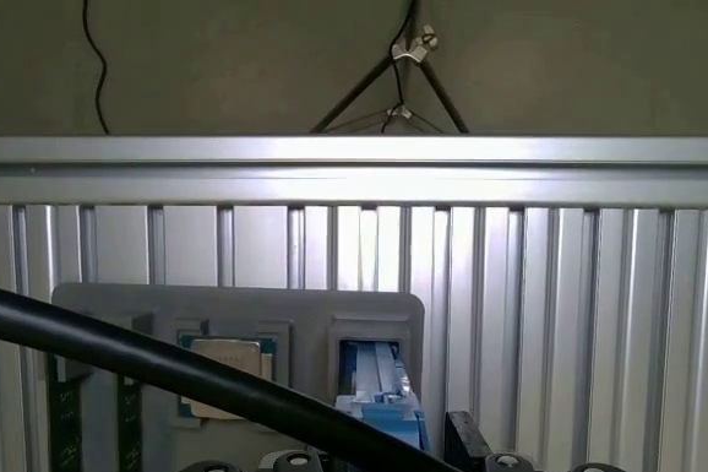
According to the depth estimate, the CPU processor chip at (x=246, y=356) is 24.8 cm from the camera.
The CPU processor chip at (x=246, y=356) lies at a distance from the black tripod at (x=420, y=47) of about 61.5 cm.
